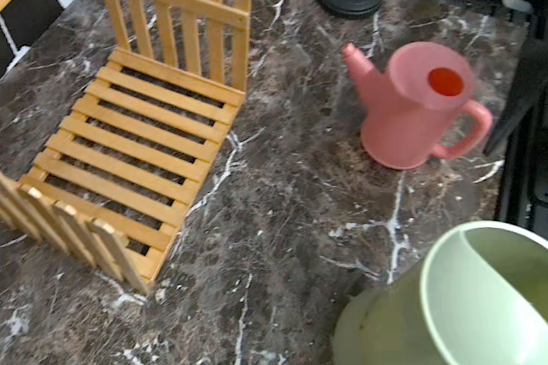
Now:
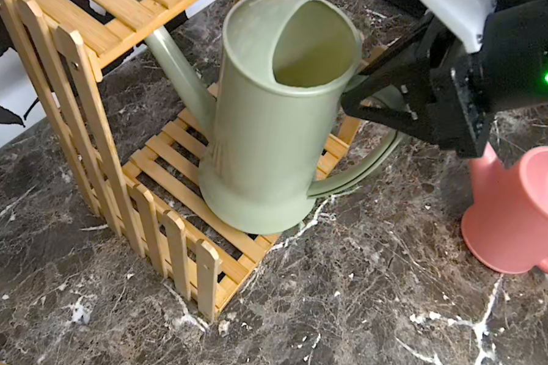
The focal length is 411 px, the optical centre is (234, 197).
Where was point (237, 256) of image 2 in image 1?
[158, 225]
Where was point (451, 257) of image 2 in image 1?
[356, 169]
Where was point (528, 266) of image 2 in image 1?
[424, 157]
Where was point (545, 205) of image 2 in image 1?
[416, 97]
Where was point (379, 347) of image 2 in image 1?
[306, 268]
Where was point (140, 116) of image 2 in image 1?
[36, 119]
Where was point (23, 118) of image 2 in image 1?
out of view
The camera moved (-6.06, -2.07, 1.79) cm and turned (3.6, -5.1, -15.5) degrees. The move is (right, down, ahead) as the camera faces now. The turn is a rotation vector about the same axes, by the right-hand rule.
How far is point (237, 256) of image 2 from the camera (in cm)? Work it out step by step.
Match in image 1: (158, 225)
Lens distortion: small
Without the rotation = (158, 225) rotated by (-3.6, 5.1, 15.5) degrees = (187, 234)
Parallax in x = 187 - 237 = -50 px
Pixels from centre = 187 - 234 = -47 px
Depth = (focal length · move right - pixels from centre · move ahead) / parallax = (411 · (-6.06) - (-47) · 1.79) / (-50) = (-2490.66 - (-84.13)) / (-50) = -2406.53 / (-50) = 48.1 cm
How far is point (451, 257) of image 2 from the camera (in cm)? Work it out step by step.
Match in image 1: (356, 169)
Lens distortion: small
Without the rotation = (356, 169) rotated by (-3.6, 5.1, 15.5) degrees = (396, 234)
Parallax in x = 396 - 451 = -55 px
Pixels from centre = 396 - 234 = 162 px
Depth = (focal length · move right - pixels from centre · move ahead) / parallax = (411 · (-6.06) - 162 · 1.79) / (-55) = (-2490.66 - 289.98) / (-55) = -2780.64 / (-55) = 50.6 cm
